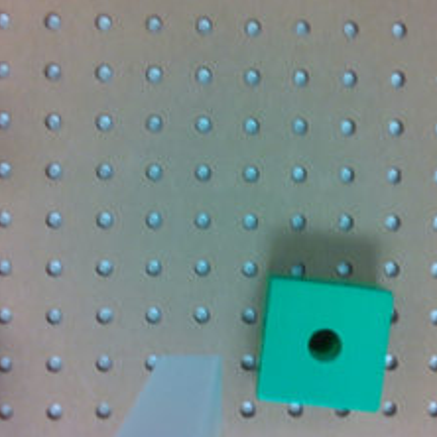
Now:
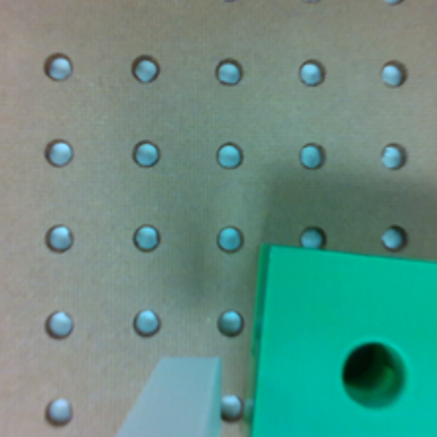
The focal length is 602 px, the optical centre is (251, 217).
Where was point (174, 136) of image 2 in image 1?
[218, 211]
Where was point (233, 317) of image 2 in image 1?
[250, 312]
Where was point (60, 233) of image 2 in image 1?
[153, 265]
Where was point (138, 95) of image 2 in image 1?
[198, 187]
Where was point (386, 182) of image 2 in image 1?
[340, 237]
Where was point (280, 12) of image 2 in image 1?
[280, 139]
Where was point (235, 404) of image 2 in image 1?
[250, 360]
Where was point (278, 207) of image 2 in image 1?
[277, 251]
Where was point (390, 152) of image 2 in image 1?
[344, 219]
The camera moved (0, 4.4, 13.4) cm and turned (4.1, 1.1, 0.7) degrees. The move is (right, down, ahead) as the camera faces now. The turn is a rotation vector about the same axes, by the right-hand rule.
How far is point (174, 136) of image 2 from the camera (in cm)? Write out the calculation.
Match in image 1: (218, 211)
Lens distortion: small
Without the rotation = (218, 211) rotated by (-4.1, -1.1, -0.7) degrees = (207, 255)
Disparity in y = 255 − 136 = 119 px
Pixels from centre = 255 − 217 = 38 px
Depth = (focal length × move down − pixels from centre × move ahead) / disparity = (602 × 4.4 − 38 × 13.4) / 119 = (2648.8 − 509.2) / 119 = 2139.6 / 119 = 18.0 cm
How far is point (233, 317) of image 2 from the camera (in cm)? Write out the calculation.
Match in image 1: (250, 312)
Lens distortion: small
Without the rotation = (250, 312) rotated by (-4.1, -1.1, -0.7) degrees = (240, 357)
Disparity in y = 357 − 317 = 40 px
Pixels from centre = 357 − 217 = 140 px
Depth = (focal length × move down − pixels from centre × move ahead) / disparity = (602 × 4.4 − 140 × 13.4) / 40 = (2648.8 − 1876) / 40 = 772.8 / 40 = 19.3 cm
